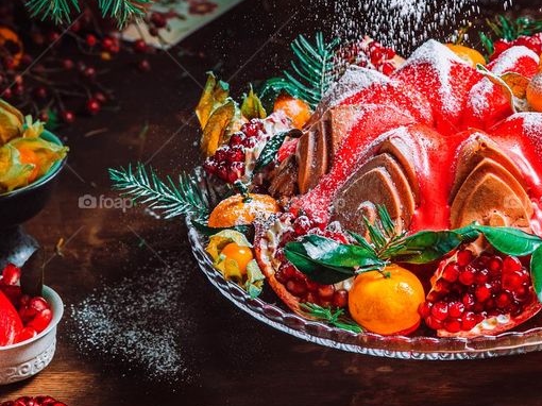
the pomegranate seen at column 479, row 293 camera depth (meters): 1.18
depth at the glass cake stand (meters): 1.16
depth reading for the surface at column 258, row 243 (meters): 1.23
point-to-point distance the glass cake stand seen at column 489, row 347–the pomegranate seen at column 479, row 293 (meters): 0.03
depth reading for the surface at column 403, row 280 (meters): 1.18
